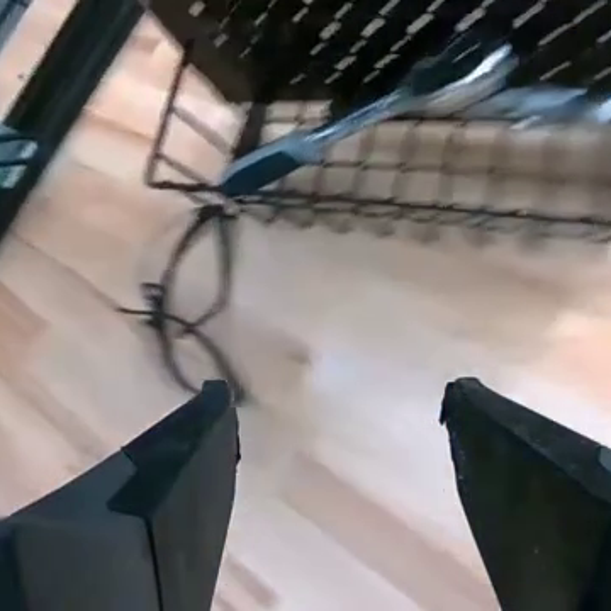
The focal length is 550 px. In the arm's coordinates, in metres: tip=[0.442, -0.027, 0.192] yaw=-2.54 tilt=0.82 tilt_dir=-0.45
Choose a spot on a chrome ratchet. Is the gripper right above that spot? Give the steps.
Chrome ratchet: pixel (367, 111)
Spot straight below the gripper: (501, 459)
Error right in the picture ≈ -0.039 m
Error up in the picture ≈ 0.180 m
Picture right, in the arm's axes = (cos(yaw), sin(yaw)) = (cos(-2.54), sin(-2.54)) = (-0.824, -0.566)
Picture up, in the arm's axes = (-sin(yaw), cos(yaw)) = (0.566, -0.824)
Move = error right × picture right + error up × picture up = -0.039 × (-0.824, -0.566) + 0.180 × (0.566, -0.824) = (0.134, -0.126) m
Target = tip + move = (0.442, -0.027) + (0.134, -0.126) = (0.576, -0.153) m
Length of the move = √(0.134² + (-0.126)²) = 0.184 m
Lined up (within 0.02 m)? 0.184 ≥ 0.02, so no
